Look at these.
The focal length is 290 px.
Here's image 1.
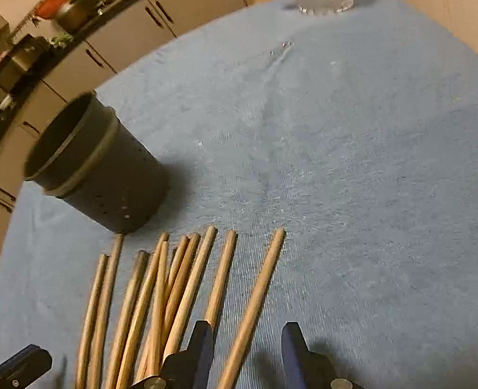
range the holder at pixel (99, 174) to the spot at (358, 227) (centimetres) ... 16.9
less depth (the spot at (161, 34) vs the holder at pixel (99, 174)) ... holder at pixel (99, 174)
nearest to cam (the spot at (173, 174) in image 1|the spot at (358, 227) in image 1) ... spot at (358, 227) in image 1
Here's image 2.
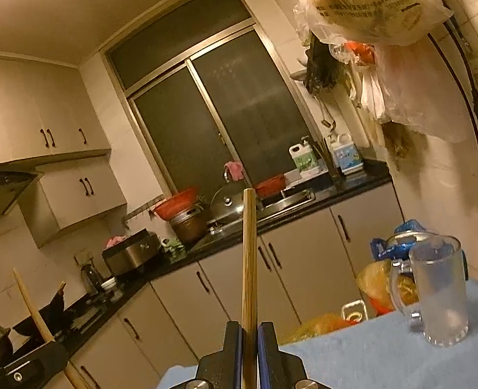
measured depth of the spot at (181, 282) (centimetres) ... 153.1
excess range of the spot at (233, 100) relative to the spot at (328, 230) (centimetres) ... 63.9
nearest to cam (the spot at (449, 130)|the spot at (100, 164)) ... spot at (449, 130)
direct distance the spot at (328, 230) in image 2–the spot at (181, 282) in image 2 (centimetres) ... 84.0
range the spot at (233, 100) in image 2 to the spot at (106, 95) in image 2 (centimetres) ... 99.9
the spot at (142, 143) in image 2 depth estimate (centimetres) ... 205.1
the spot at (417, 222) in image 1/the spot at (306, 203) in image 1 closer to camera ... spot at (417, 222) in image 1
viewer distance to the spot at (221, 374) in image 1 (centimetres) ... 13.9
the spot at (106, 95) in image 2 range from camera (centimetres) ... 203.8
